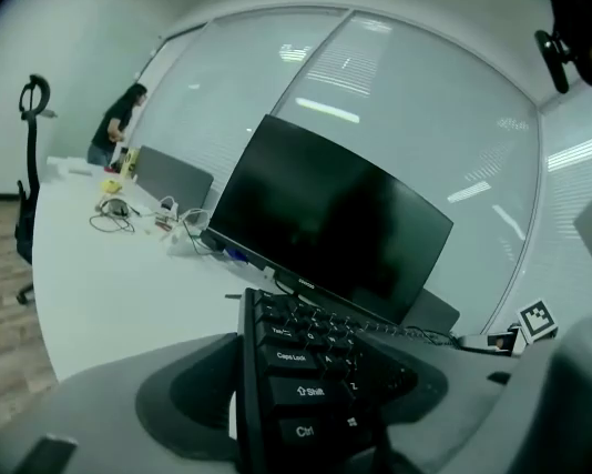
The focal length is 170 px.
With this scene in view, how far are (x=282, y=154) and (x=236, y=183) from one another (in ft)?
0.444

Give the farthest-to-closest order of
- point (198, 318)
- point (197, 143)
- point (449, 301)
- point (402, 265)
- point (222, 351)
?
point (197, 143) → point (449, 301) → point (402, 265) → point (198, 318) → point (222, 351)

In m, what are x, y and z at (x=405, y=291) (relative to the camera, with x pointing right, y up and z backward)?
(0.303, -0.146, -0.398)

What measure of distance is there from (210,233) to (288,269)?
0.755ft

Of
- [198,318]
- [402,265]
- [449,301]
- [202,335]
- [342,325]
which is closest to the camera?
[342,325]

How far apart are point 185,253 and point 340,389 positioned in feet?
1.720

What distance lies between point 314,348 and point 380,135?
704 mm

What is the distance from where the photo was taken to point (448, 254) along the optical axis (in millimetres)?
481

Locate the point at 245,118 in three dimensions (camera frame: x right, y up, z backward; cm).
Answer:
(-22.9, 54.6, -67.4)

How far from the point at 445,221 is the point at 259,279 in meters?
0.608

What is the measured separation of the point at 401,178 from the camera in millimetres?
525

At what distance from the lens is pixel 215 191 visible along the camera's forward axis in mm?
710

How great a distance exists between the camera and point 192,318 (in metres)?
0.266

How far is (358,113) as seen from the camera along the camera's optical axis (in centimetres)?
55.9

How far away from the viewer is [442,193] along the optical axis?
1.598 ft

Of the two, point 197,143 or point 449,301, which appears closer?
point 449,301

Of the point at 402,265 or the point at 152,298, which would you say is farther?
the point at 402,265

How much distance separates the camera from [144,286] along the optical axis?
262mm

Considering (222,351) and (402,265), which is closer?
(222,351)

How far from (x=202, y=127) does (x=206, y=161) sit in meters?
0.224

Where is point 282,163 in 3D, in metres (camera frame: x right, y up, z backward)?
(-0.035, 0.183, -0.403)

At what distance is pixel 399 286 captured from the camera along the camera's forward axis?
1.308 feet

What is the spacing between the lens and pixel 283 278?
0.560 m
